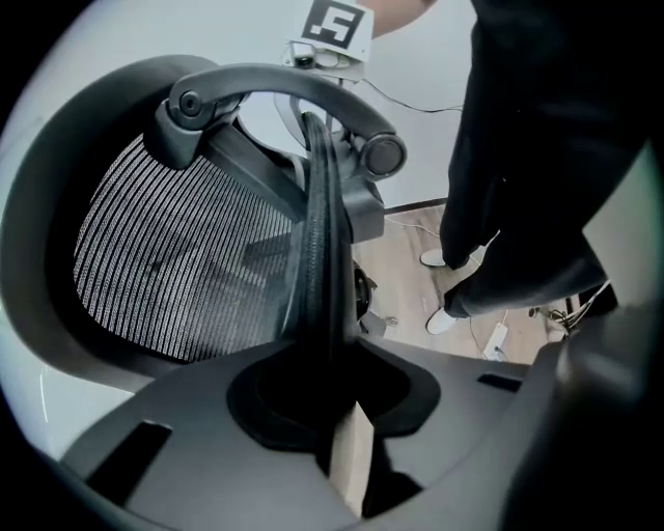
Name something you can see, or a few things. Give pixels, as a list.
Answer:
- mesh backrest (166, 259)

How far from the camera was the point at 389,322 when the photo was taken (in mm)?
1017

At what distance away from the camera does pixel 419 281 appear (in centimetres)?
106.7

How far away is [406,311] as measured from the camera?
1.014 m

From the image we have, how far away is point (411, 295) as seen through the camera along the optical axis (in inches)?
41.31

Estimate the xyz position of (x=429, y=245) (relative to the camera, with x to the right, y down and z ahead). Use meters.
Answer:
(0.776, -0.150, 1.153)

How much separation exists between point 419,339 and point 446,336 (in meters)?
0.189

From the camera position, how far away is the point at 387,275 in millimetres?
1156

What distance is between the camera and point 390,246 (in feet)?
4.082

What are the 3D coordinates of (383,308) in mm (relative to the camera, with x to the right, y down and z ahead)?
(358, 322, 1071)

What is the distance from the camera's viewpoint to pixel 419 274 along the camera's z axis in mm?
1089

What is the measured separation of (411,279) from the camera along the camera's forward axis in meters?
1.092
